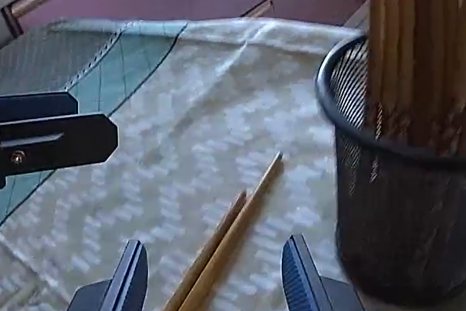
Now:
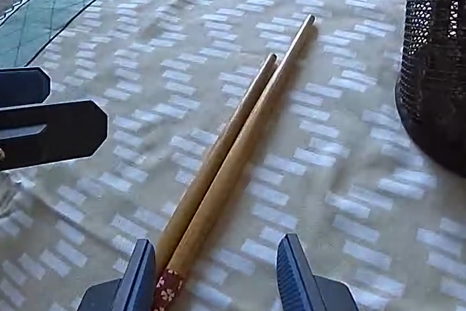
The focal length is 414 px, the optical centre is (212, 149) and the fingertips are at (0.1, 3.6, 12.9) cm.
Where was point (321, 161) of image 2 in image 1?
[267, 285]
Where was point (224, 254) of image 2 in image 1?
out of view
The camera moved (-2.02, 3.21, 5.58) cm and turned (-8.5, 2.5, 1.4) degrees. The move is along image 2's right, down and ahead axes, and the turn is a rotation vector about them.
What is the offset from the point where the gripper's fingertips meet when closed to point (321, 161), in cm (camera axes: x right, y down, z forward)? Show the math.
In image 1: (267, 285)
Lens distortion: small
Corrected for the turn = (267, 285) rotated by (8.5, -2.5, -1.4) degrees = (249, 218)
Shift in x = 249 − 321 = -72 px
Pixels from centre = 249 − 212 = 37 px
Depth = (focal length × move right − pixels from centre × move ahead) / shift = (414 × (-2.02) − 37 × 5.58) / (-72) = (-836.28 − 206.46) / (-72) = -1042.74 / (-72) = 14.5 cm
Right of the camera = (x − centre x) × depth / focal length = (321 − 212) × 14.5 / 414 = 3.8 cm
Down from the camera = (y − centre y) × depth / focal length = (161 − 149) × 14.5 / 414 = 0.4 cm
Offset = (right, down, depth) − fingertips = (3.8, 0.4, 14.5) − (0.1, 3.6, 12.9) = (3.7, -3.2, 1.6) cm
Is that point where the fingertips would close? no
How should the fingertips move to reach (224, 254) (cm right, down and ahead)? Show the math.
In image 1: out of view, so can't triangulate
Estimated depth ≈ 13.5 cm
Right of the camera = (x − centre x) × depth / focal length = (224 − 212) × 13.5 / 414 = 0.4 cm
Down from the camera = (y − centre y) × depth / focal length = (254 − 149) × 13.5 / 414 = 3.4 cm
Offset = (right, down, depth) − fingertips = (0.4, 3.4, 13.5) − (0.1, 3.6, 12.9) = (0.3, -0.2, 0.6) cm
Is that point where the fingertips would close? maybe
